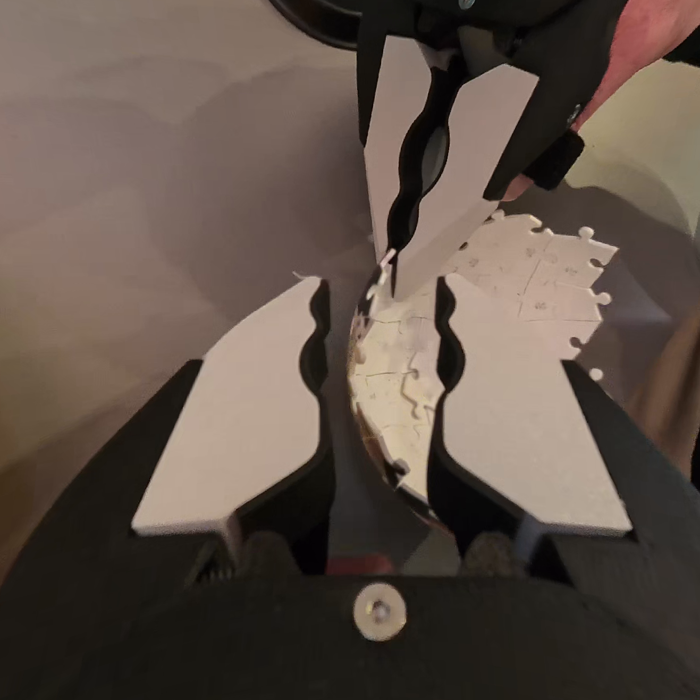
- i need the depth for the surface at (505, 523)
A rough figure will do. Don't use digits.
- Six centimetres.
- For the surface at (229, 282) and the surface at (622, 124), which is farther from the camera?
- The surface at (622, 124).
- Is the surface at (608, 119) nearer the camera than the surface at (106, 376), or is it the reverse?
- The surface at (106, 376).
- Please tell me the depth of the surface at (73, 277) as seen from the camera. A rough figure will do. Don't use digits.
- Seventeen centimetres.
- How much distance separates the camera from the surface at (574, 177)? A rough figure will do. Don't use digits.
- Twenty-seven centimetres.
